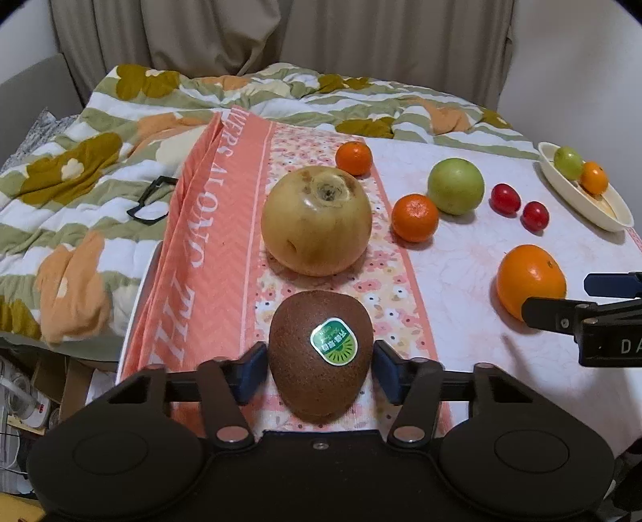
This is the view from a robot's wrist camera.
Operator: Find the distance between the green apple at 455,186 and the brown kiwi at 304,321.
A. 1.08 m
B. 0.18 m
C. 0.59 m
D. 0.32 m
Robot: B
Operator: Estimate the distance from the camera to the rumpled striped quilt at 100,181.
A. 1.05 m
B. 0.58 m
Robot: B
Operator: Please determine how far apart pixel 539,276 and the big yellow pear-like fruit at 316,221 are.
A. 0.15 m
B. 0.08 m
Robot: A
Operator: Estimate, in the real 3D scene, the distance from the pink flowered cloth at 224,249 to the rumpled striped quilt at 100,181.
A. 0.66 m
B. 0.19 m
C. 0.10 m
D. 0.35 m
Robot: A
